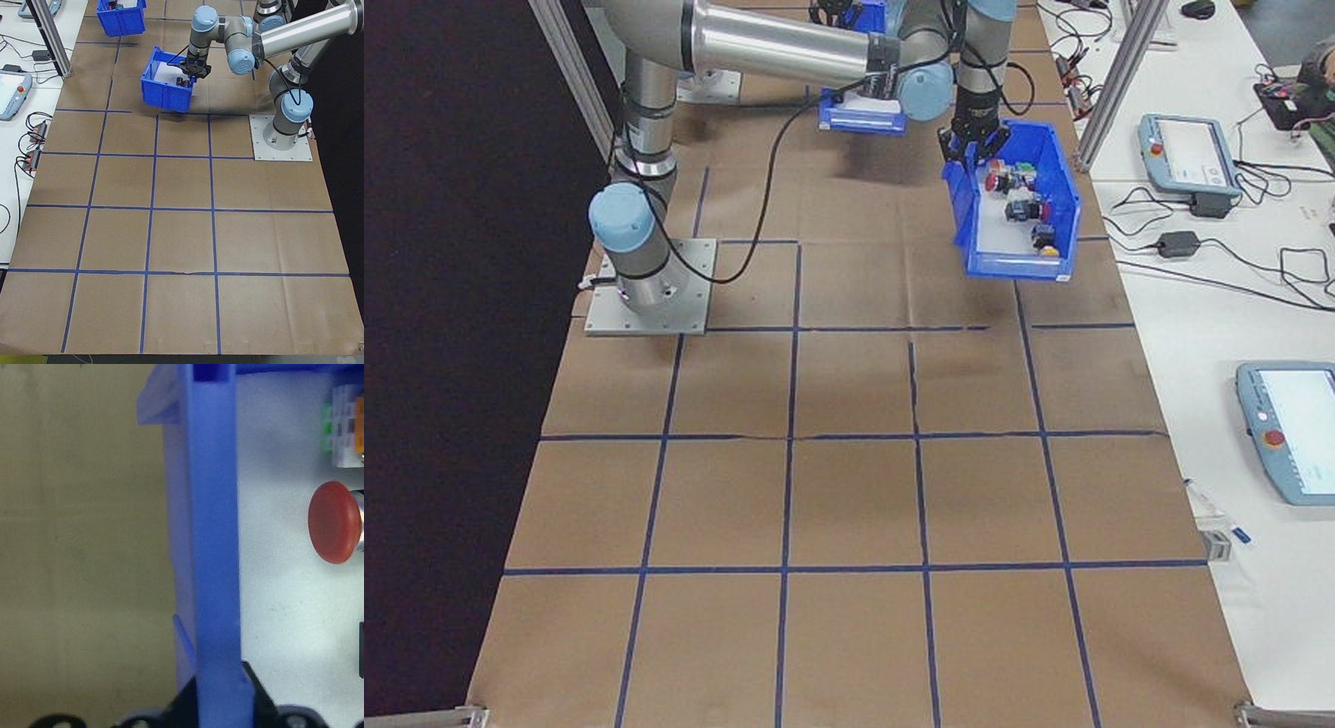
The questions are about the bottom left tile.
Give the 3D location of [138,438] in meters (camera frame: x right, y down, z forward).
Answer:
(-0.033, -0.080, 0.330)

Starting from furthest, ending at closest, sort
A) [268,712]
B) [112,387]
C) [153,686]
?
[153,686] > [112,387] > [268,712]

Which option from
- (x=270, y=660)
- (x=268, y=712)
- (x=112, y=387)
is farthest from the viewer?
(x=112, y=387)

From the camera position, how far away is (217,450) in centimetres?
9.9

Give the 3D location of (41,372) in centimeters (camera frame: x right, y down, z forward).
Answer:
(-10.0, -12.4, 31.6)

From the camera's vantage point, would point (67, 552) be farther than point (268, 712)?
Yes

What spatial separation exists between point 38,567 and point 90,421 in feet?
0.390

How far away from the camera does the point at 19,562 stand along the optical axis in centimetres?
34.6

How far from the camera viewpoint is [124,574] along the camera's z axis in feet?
1.160

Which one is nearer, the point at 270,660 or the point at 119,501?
the point at 270,660

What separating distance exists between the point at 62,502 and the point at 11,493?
0.038 metres

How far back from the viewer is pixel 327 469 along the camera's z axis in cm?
24.7

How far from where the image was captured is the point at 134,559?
0.351 m

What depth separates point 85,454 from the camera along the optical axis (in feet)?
1.083

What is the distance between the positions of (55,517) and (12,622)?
0.092m

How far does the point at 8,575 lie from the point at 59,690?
0.345 feet

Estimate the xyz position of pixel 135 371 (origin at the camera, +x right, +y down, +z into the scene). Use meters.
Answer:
(-0.034, -0.127, 0.318)

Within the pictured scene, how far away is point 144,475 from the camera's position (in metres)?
0.336

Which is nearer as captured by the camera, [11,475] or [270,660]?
[270,660]

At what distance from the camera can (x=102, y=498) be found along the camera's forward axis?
13.32 inches

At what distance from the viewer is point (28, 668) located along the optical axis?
367 millimetres

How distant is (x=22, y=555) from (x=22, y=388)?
0.123m
